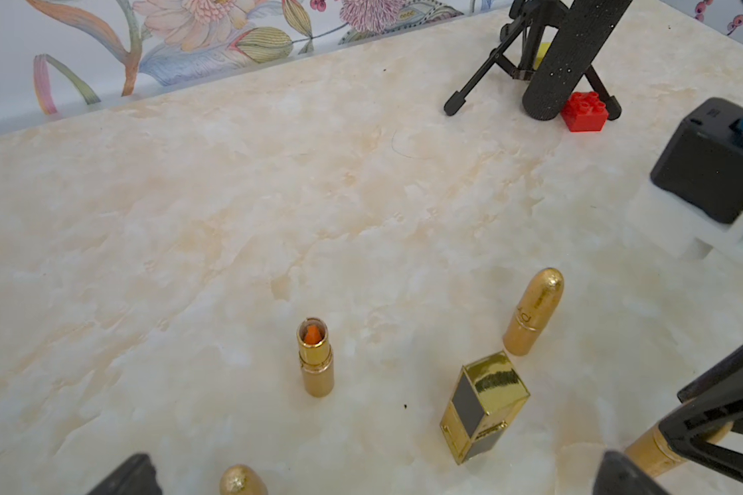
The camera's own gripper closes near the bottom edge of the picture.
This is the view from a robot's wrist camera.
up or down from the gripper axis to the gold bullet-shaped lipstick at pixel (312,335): down
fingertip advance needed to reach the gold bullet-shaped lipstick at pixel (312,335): 12.3 cm
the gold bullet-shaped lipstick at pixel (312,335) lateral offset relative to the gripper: 3.5 cm to the left
